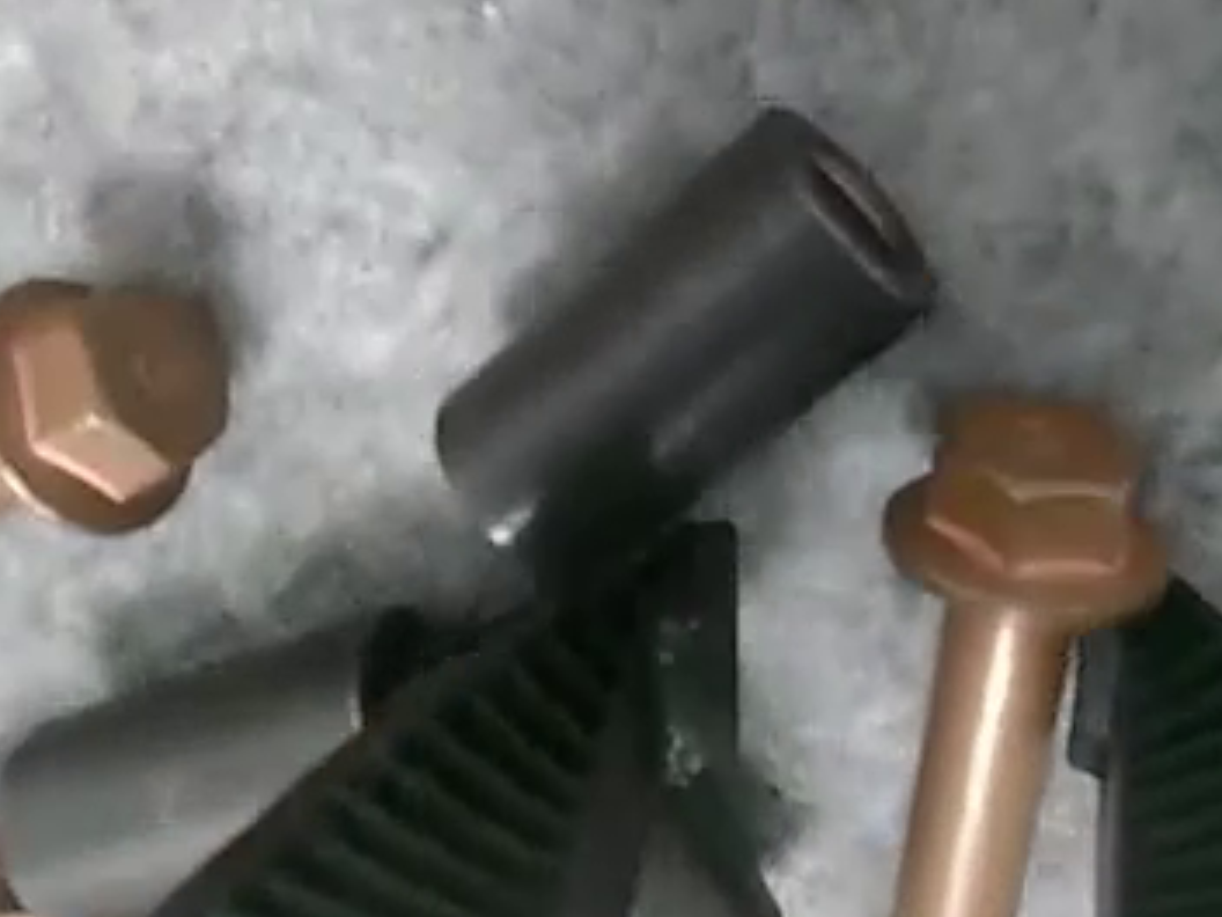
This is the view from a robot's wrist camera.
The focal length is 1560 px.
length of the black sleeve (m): 0.037
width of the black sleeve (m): 0.018
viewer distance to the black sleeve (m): 0.106
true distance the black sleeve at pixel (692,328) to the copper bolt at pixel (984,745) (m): 0.038
